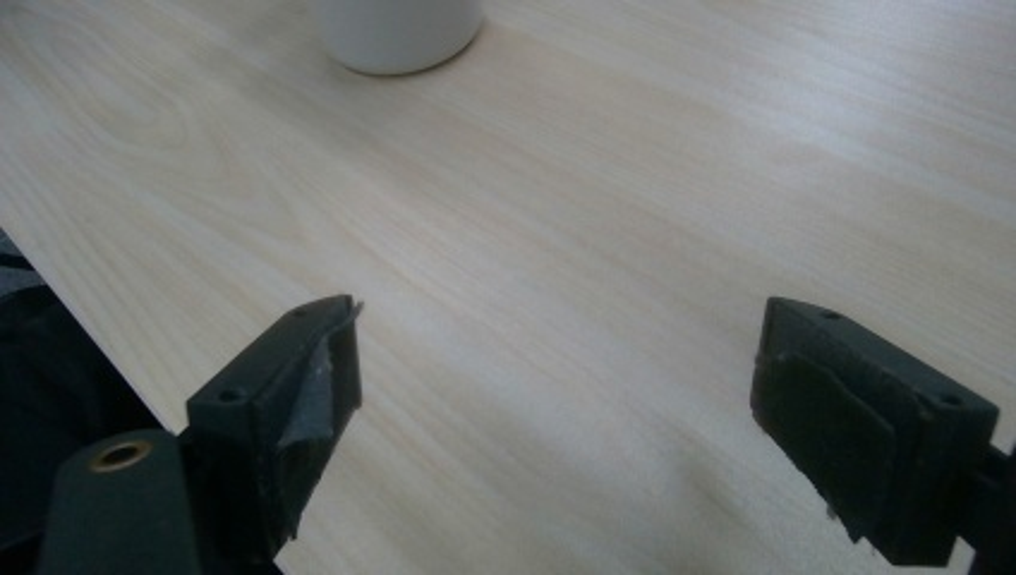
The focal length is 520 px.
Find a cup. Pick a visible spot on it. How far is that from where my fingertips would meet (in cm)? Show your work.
Where the fingertips would meet: pixel (548, 317), depth ≈ 11.2 cm
Cup: pixel (389, 37), depth ≈ 20.3 cm
Ahead = object depth - fingertip depth = 20.3 - 11.2 = 9.1 cm
Right of the fingertips ≈ -5.5 cm
Down from the fingertips ≈ -10.5 cm
Straight-line distance = √(ahead² + right² + down²) = √(9.1² + (-5.5)² + (-10.5)²) = 14.9 cm
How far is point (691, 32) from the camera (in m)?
0.211
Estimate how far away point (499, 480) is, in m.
0.124
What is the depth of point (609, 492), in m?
0.121
